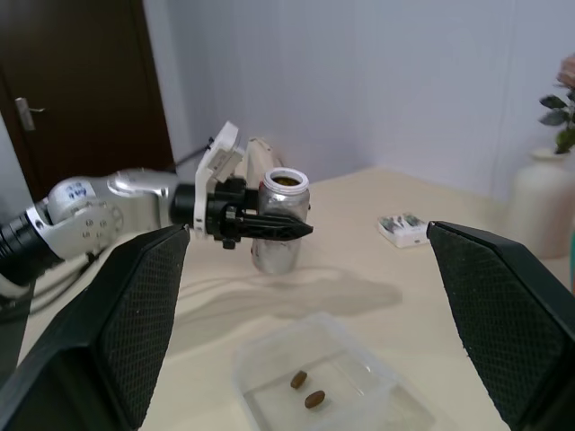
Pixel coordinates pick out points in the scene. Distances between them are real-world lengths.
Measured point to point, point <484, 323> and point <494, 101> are 718 mm apart.
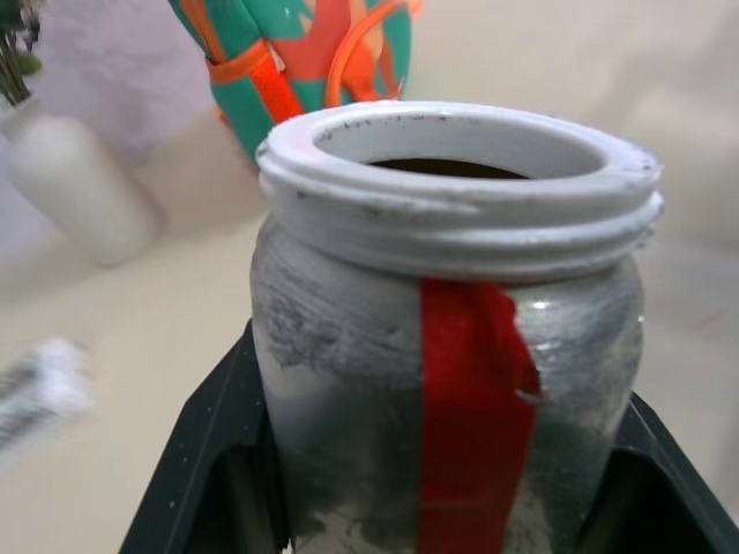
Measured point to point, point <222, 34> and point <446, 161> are 264 mm apart.
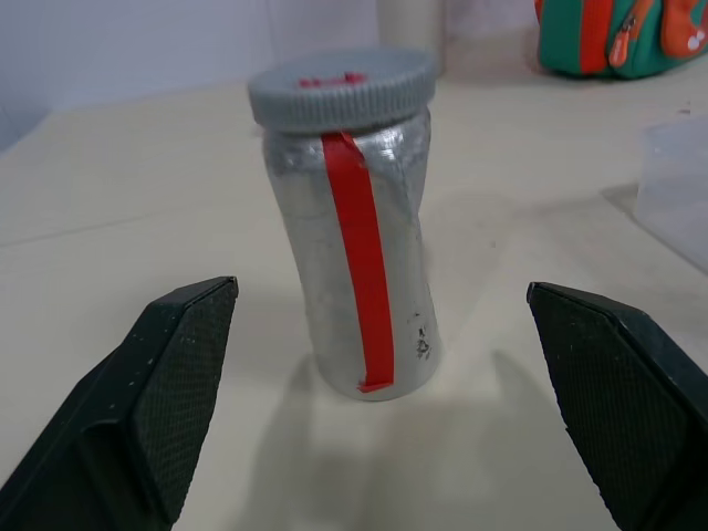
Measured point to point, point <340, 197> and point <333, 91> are 26 mm apart.
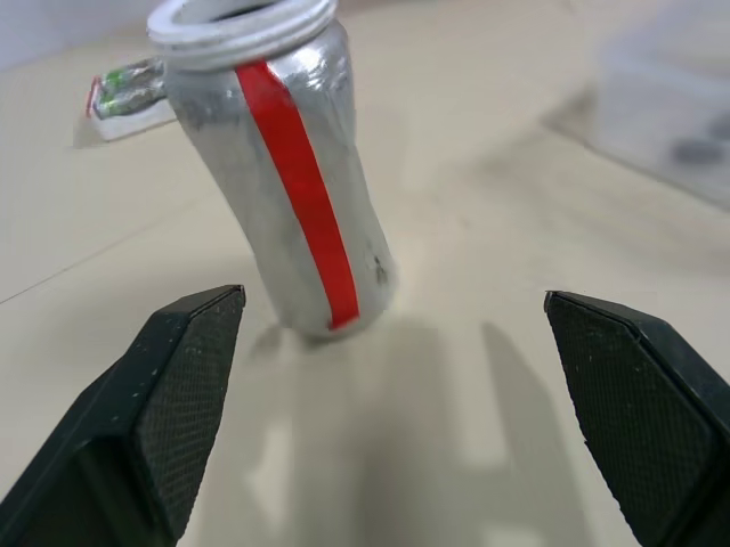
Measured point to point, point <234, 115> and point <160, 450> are 71 mm apart.
